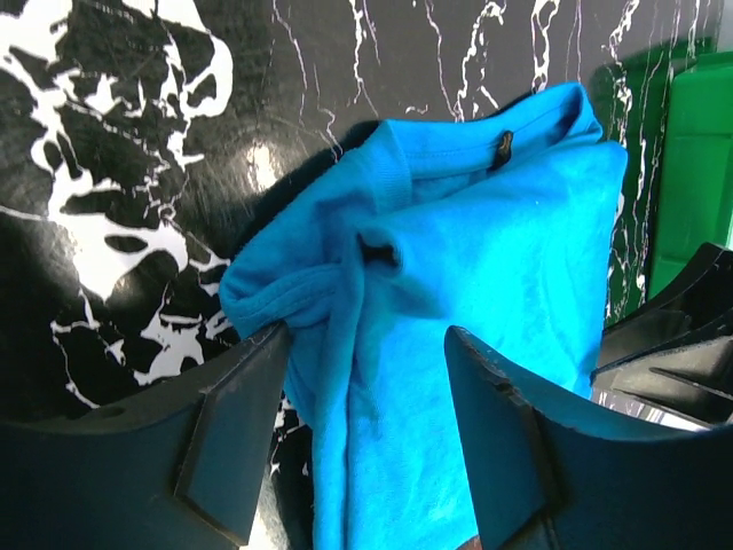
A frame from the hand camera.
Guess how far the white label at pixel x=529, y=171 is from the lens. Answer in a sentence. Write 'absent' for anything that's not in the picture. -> absent
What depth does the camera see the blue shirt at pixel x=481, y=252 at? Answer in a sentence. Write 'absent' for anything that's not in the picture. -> Measured from the camera, the blue shirt at pixel x=481, y=252 is 0.169m away.
